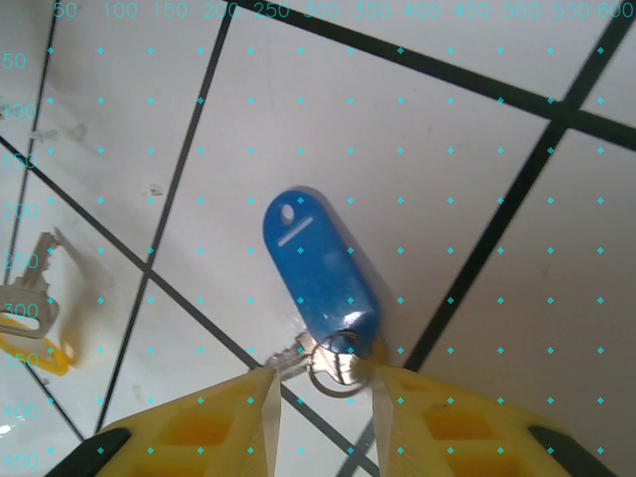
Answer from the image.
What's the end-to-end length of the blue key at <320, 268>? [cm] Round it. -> approx. 5 cm
